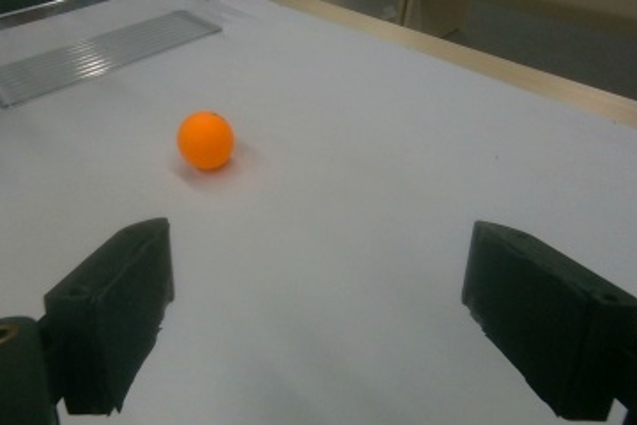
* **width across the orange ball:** 0.04 meters.
